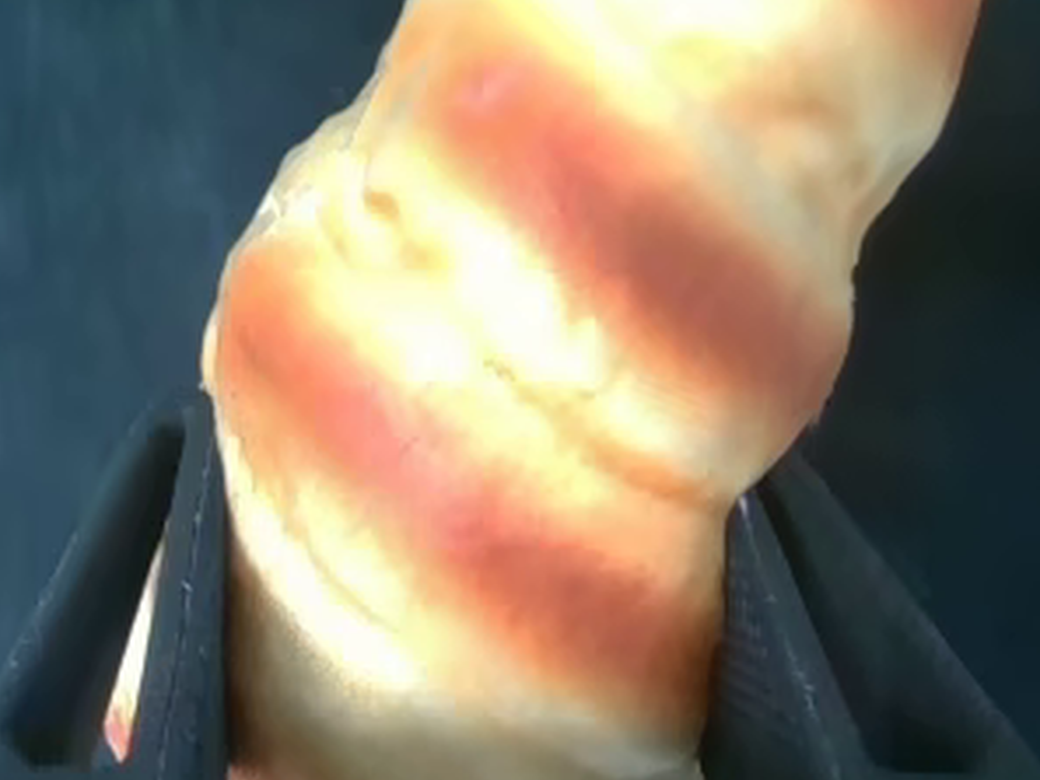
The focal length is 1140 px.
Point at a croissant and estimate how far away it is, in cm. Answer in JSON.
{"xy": [523, 348], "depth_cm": 8.6}
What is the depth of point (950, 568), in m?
0.15
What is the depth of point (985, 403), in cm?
13.5
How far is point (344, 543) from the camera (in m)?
0.09
